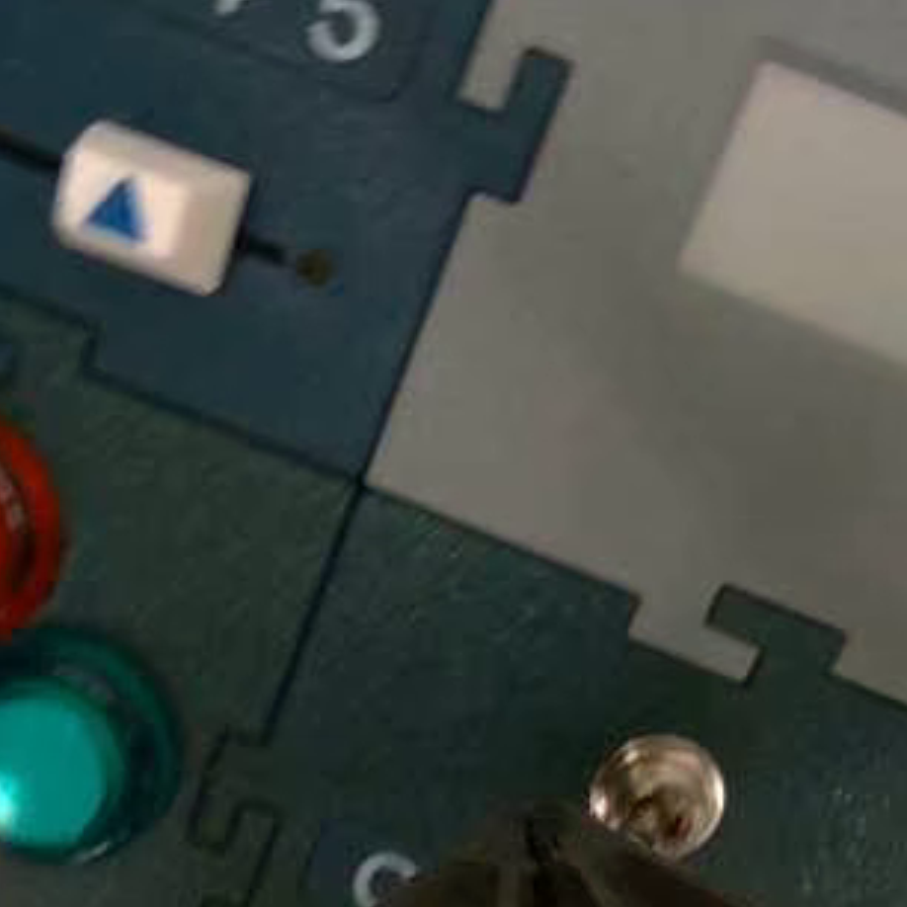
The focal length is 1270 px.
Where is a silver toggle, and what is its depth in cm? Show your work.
Location: (656, 786)
Opposite edges: (603, 761), (718, 822)
Size in pixels = √((718 − 603)² + (822 − 761)²) = 130 px
True size ≈ 1.7 cm
Depth = focal length × true size ÷ size in pixels = 1270 × 1.7 ÷ 130 = 16.6 cm
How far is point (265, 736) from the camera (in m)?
0.17
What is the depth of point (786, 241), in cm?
14.5
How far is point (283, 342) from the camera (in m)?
0.15
